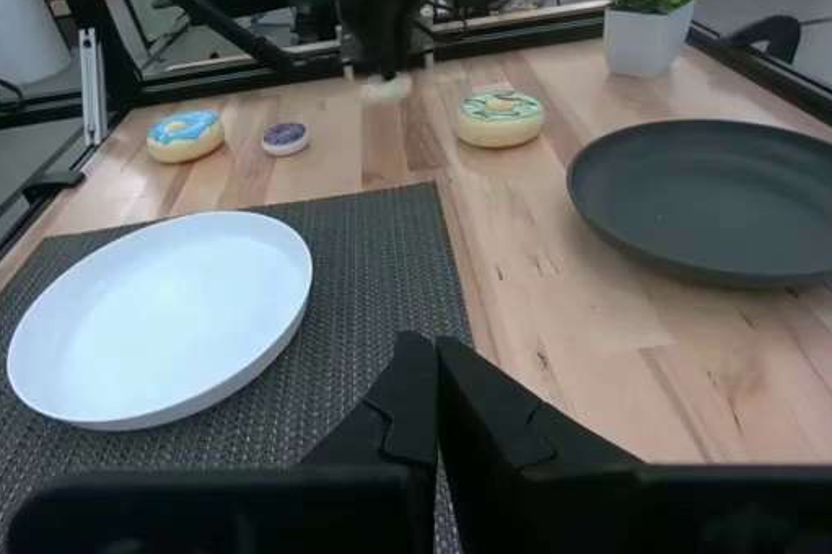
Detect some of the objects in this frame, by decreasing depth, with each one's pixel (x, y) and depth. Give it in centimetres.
- blue frosted donut: [189, 136], 54.7 cm
- small purple donut: [282, 139], 54.6 cm
- green frosted donut: [502, 119], 47.3 cm
- white oval plate: [165, 321], 35.4 cm

